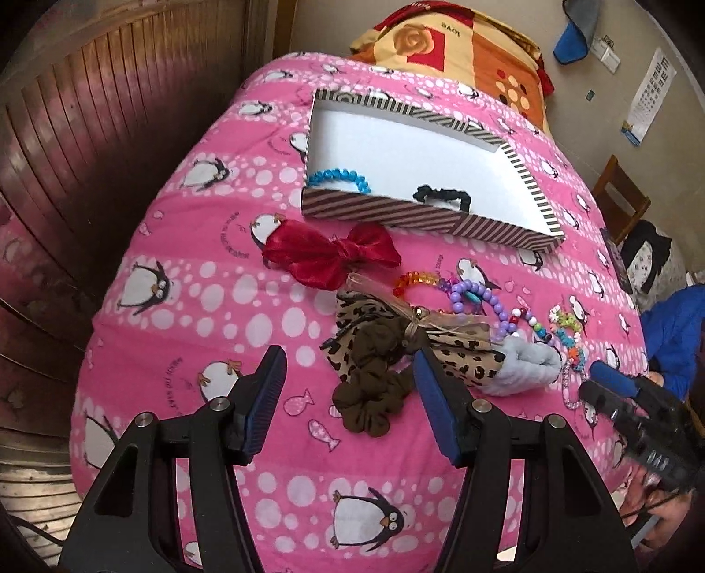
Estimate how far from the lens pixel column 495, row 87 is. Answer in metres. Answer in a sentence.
Relative to the camera, pixel column 495, row 87 sits at a depth of 0.464 m.
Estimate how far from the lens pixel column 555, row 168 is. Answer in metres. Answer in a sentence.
Relative to the camera, pixel column 555, row 168 sits at a depth of 0.437 m.
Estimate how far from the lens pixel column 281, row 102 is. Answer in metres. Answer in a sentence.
Relative to the camera, pixel column 281, row 102 sits at a depth of 0.312 m.
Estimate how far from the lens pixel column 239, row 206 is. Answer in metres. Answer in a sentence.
Relative to the camera, pixel column 239, row 206 sits at a depth of 0.226 m.
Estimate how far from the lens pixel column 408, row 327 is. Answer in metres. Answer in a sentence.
Relative to the camera, pixel column 408, row 327 sits at a depth of 0.182 m.
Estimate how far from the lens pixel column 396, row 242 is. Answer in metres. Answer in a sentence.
Relative to the camera, pixel column 396, row 242 sits at a depth of 0.245 m.
